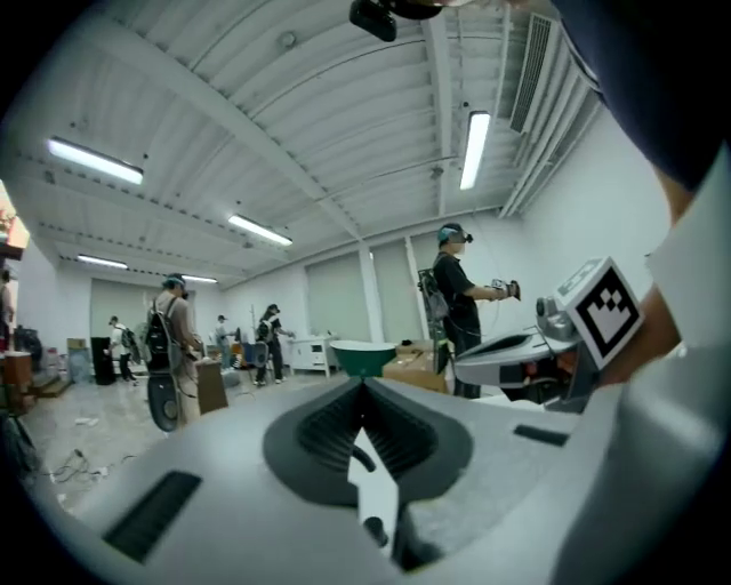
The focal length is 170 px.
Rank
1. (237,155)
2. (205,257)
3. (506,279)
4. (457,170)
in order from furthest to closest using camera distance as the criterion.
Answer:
(205,257)
(506,279)
(457,170)
(237,155)

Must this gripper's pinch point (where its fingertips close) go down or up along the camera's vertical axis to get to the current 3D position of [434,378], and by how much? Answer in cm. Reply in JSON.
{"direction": "down", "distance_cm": 78.8}

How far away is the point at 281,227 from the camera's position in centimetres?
297.9

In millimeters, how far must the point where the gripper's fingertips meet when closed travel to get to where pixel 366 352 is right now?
2708

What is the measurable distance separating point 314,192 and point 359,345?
267.4 cm

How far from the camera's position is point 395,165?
6.343 feet

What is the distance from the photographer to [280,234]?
8.699ft

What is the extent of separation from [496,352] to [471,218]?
3760mm

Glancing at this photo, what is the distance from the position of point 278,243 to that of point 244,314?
2.775 m

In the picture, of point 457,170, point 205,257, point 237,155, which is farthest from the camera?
point 205,257

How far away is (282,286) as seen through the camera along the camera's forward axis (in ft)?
14.457

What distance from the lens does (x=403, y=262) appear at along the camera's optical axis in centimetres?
348.6

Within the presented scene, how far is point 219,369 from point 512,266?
461.8cm

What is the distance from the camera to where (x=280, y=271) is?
450.4cm

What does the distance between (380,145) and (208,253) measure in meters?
4.087

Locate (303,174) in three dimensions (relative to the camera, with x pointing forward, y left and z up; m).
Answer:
(1.816, 0.748, 1.479)

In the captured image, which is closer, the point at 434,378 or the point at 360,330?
the point at 434,378

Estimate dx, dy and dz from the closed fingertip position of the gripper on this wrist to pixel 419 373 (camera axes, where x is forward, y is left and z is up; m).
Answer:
(1.521, -0.563, -0.758)

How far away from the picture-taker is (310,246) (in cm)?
393.6

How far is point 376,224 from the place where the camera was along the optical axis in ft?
11.194

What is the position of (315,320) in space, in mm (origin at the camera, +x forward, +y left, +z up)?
(4081, 1169, -648)

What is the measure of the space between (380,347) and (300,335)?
7.073 ft

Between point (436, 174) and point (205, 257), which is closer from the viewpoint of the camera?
point (436, 174)

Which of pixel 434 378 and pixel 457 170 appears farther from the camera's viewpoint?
pixel 457 170

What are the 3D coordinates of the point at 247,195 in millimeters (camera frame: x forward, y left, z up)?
(1964, 1639, 1380)

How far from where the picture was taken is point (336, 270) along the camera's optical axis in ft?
13.221

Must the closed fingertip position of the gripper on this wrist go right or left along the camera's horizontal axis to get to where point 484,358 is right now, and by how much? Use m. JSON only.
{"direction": "right", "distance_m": 0.113}
